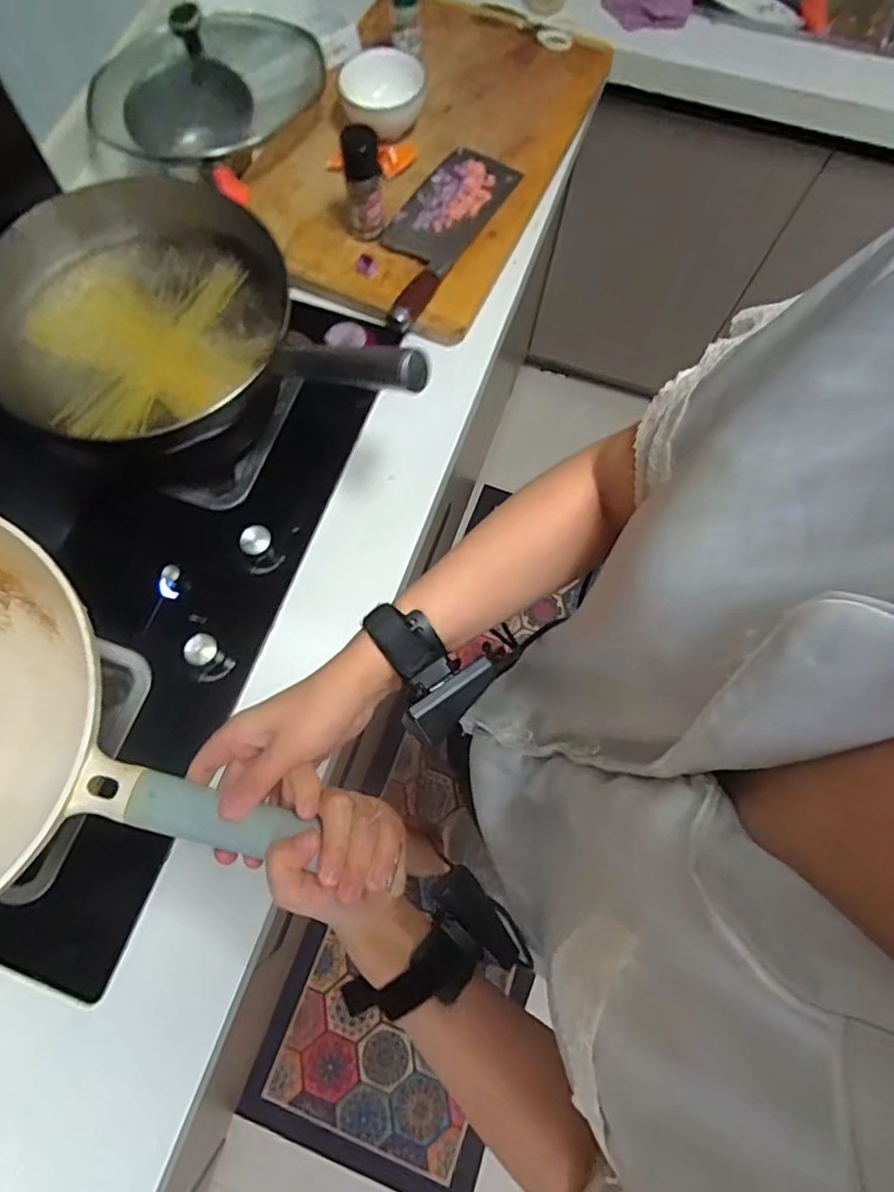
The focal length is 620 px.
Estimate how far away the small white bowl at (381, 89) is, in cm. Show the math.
Edge pixels: (382, 46), (382, 142)
Actual size: about 12.3 cm
Size in pixels = 142 - 46 = 96 px
Depth = focal length * actual size / size in pixels = 620 * 12.3 / 96 = 79.4 cm
